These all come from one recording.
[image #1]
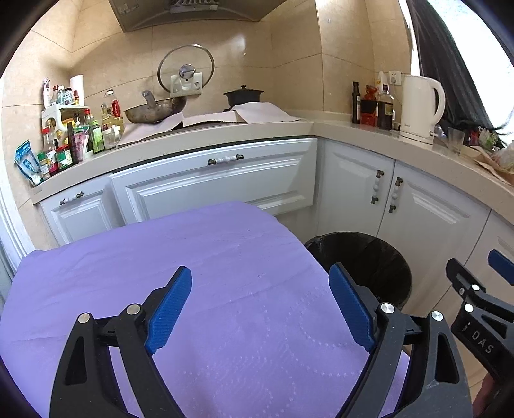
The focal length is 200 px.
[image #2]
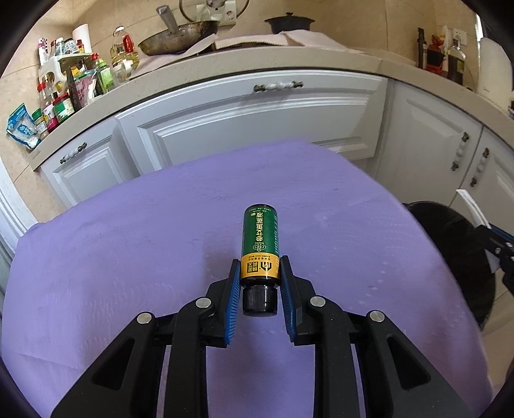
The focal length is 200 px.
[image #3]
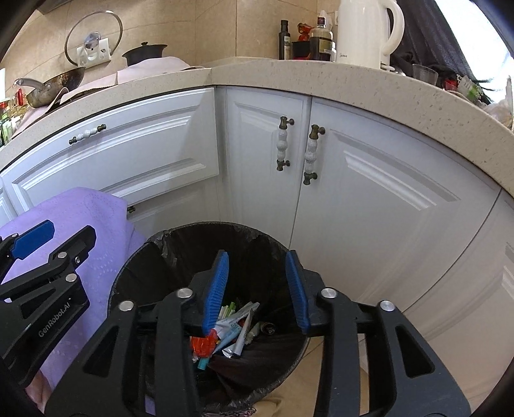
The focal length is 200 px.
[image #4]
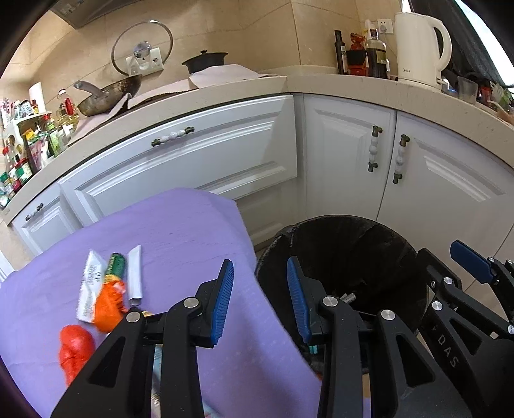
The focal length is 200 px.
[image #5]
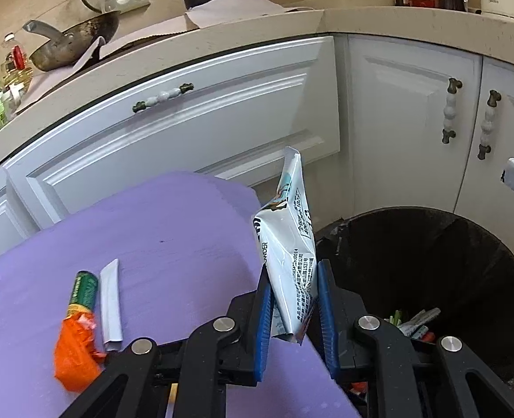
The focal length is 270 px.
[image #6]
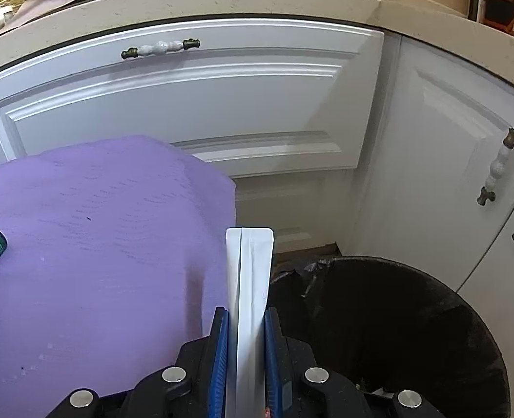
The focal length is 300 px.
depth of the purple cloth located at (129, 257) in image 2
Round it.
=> Around 18 cm.
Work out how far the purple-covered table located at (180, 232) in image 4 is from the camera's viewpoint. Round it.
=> Around 25 cm.
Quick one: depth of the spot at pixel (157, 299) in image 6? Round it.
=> Around 15 cm.
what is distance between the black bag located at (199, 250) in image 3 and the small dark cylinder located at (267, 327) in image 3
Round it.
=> Around 18 cm.
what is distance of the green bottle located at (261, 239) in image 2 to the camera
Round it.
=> Around 12 cm.
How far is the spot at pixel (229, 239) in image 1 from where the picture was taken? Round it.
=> Around 36 cm.
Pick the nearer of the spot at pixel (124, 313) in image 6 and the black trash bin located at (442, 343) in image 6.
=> The spot at pixel (124, 313) in image 6.
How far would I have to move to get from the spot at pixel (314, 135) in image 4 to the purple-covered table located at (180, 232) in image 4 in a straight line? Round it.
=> Around 53 cm.
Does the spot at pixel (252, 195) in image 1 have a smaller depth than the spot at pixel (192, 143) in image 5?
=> No.
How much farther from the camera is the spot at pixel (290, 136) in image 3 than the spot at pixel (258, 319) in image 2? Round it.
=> 25 cm.
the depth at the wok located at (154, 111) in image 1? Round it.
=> Around 64 cm.
